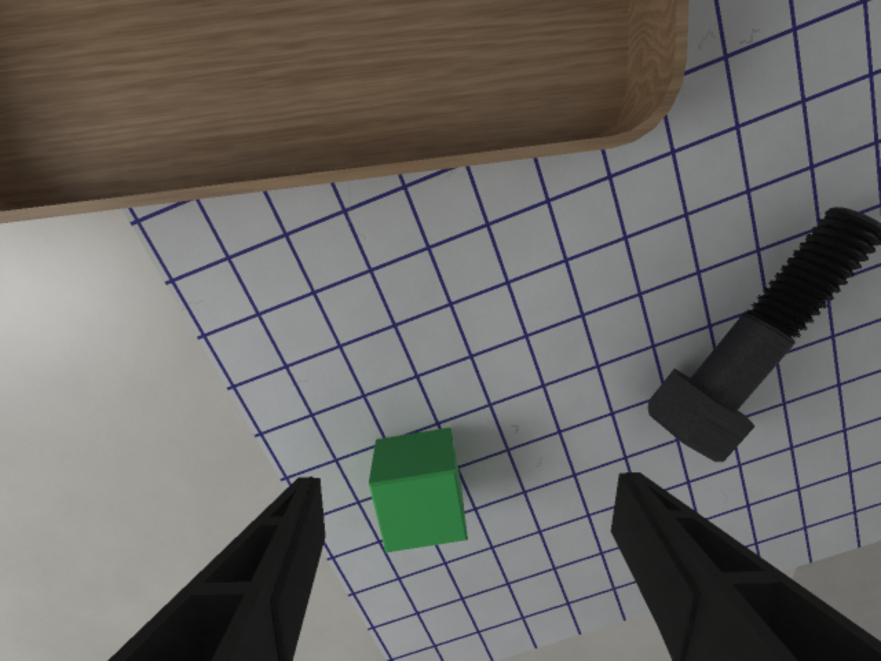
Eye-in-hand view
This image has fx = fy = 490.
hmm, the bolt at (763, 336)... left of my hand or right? right
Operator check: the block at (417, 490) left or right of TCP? left
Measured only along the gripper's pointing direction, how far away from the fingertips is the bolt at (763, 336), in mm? 62 mm
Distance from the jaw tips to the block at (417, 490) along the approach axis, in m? 0.052 m
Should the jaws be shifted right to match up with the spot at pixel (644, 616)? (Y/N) Y
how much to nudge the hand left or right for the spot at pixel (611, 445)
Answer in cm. right 6.9 cm
